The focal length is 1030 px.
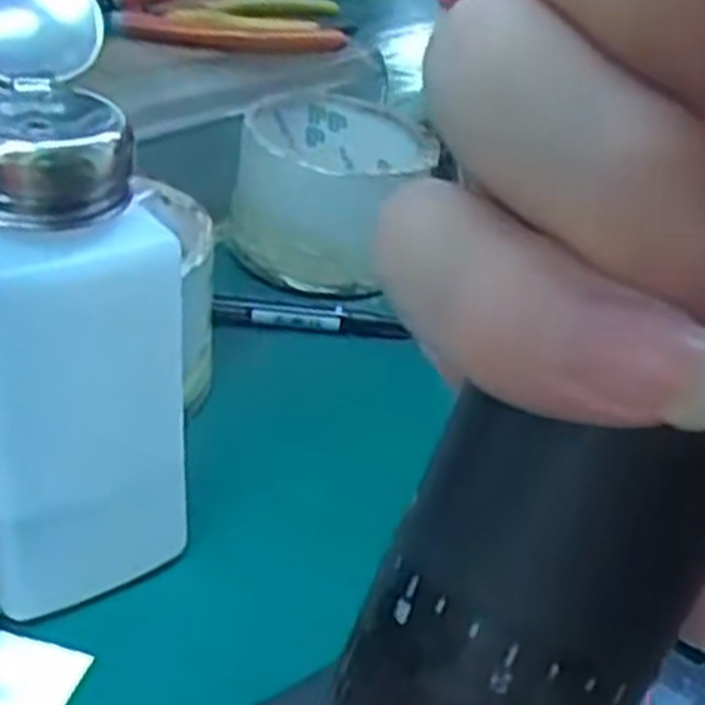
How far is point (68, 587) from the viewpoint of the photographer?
0.884 ft

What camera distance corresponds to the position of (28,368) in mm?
233

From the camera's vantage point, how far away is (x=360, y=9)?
2.903 feet

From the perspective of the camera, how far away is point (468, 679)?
0.359 feet

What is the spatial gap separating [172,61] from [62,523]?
0.264m

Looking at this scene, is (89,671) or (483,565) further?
(89,671)

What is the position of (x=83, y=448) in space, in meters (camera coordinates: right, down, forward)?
(-0.066, 0.023, 0.252)

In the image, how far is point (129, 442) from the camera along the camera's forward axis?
0.261 m

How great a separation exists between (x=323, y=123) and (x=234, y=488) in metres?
0.175

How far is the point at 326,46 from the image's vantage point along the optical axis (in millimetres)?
480

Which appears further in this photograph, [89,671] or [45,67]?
[89,671]

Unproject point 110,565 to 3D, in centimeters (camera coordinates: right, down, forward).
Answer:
(-6.5, 5.7, 27.5)

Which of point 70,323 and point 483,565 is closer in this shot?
point 483,565

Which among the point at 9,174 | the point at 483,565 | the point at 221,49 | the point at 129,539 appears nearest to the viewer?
the point at 483,565

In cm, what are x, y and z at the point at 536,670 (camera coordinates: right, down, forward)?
(2.0, 3.4, 10.8)

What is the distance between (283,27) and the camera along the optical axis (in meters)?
0.488

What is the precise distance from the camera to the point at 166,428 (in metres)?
0.267

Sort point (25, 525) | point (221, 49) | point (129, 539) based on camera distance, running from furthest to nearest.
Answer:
point (221, 49)
point (129, 539)
point (25, 525)

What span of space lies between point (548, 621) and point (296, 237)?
315 millimetres

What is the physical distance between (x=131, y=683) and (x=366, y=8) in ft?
2.402

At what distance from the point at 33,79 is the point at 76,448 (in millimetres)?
86

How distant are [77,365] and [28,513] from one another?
0.040m

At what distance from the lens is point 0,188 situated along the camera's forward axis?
0.218m
